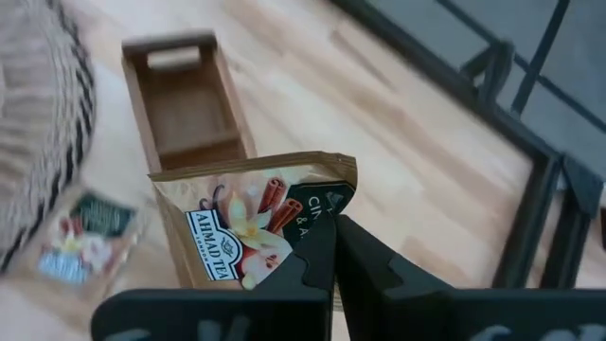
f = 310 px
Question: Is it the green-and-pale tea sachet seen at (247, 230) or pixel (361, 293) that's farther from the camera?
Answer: the green-and-pale tea sachet seen at (247, 230)

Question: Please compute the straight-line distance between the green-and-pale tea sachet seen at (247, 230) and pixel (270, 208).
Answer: approximately 13 mm

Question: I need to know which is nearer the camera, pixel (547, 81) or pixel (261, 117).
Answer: pixel (261, 117)

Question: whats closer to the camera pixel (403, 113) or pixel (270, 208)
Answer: pixel (270, 208)

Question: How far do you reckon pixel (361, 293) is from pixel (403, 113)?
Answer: approximately 313 mm

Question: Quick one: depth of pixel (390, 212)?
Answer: approximately 315 mm

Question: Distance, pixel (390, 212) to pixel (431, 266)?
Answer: approximately 68 mm

